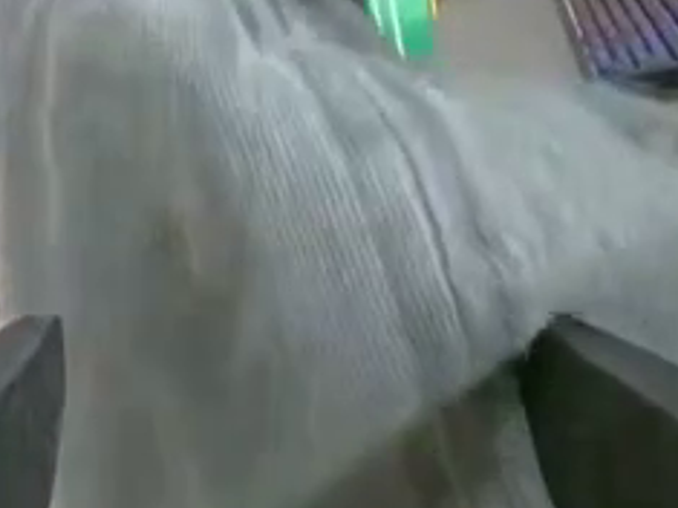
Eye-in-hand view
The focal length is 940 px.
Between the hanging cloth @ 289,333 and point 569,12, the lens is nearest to the hanging cloth @ 289,333.
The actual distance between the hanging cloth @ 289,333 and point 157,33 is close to 0.039 m.
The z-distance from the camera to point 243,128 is 0.106 m.
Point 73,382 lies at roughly 0.122 m from the camera.
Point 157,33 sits 0.109 m from the camera.
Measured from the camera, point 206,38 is 0.110 m away.
